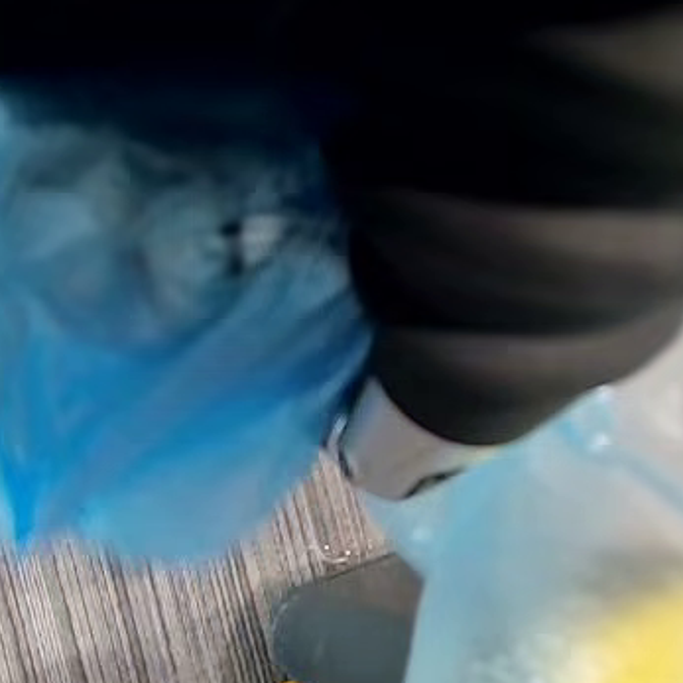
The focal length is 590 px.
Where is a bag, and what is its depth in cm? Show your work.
Pixel: (105, 339)
Endpoints: (74, 535), (113, 84)
Size in the image = sqrt((113 - 74)**2 + (535 - 84)**2) = 453 px
True size ~ 6.9 cm
Distance from the camera = focal length * true size / size in the image = 590 * 6.9 / 453 = 9.0 cm
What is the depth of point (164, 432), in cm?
9.4
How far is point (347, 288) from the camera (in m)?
0.082
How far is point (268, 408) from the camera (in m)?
0.093
